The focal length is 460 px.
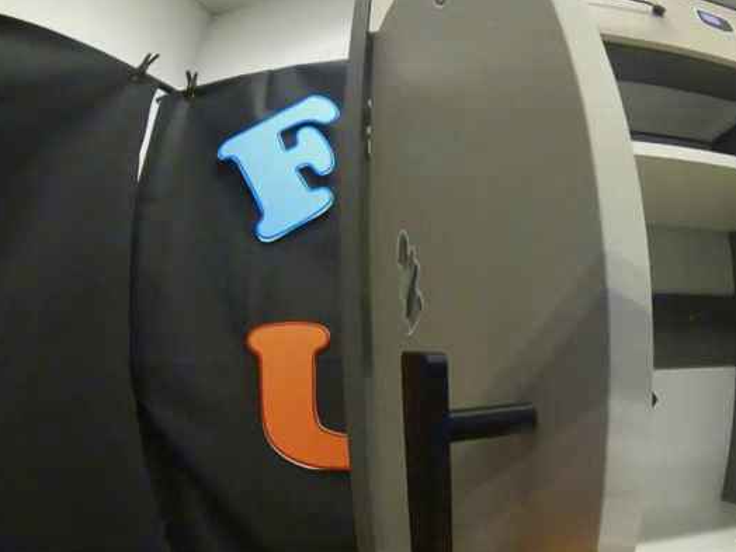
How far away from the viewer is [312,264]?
0.45 m

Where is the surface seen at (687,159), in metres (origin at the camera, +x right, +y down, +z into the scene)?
(0.146, -0.074, 0.171)

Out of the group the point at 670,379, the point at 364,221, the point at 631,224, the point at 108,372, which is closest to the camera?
the point at 631,224

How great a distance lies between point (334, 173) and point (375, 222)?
30.2 cm

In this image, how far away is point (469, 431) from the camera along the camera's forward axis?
0.10 meters

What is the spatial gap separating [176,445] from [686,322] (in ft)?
1.63

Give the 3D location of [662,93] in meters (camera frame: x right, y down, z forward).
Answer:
(0.187, -0.158, 0.239)

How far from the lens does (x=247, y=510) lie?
0.40m

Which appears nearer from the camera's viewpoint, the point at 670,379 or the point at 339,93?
the point at 670,379

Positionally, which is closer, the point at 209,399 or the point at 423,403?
the point at 423,403

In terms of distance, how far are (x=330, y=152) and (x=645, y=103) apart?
31.3cm

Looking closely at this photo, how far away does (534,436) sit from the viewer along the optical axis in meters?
0.10

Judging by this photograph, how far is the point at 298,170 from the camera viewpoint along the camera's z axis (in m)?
0.47

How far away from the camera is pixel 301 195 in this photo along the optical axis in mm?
464

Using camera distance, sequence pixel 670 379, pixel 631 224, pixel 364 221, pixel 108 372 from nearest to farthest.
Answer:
pixel 631 224
pixel 364 221
pixel 670 379
pixel 108 372

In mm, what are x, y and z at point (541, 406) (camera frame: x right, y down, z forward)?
(43, 36, 102)

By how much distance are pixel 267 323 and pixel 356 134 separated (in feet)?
0.97

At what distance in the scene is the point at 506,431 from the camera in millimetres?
103

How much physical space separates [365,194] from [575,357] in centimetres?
11.8

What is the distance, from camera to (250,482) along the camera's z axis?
408 mm

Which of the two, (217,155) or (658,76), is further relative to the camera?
(217,155)

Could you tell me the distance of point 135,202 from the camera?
48.1 centimetres

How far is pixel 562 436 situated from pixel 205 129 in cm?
54.1
